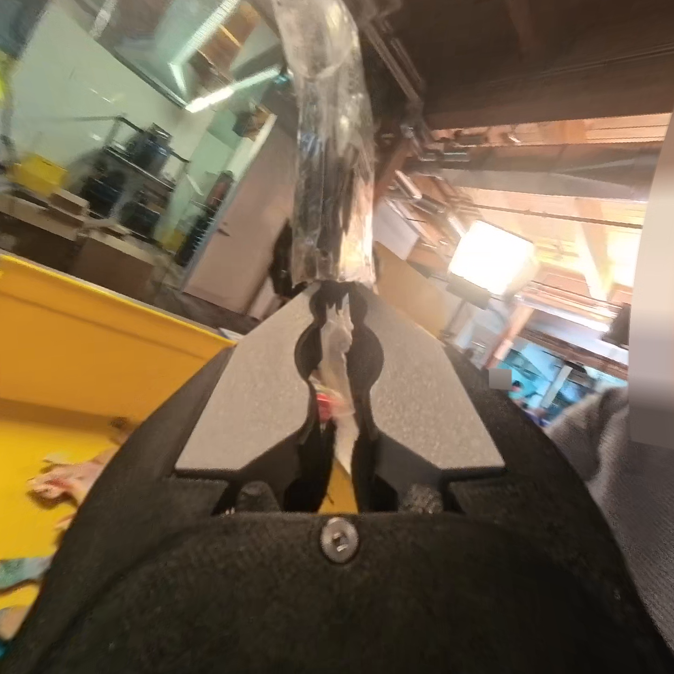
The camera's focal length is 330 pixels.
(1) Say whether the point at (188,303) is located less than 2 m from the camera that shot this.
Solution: no
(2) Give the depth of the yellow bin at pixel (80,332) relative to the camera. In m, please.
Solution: 0.27
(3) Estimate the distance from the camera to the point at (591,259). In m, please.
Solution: 4.07
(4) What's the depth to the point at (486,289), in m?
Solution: 1.26
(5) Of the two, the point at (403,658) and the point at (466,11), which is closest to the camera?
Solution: point at (403,658)
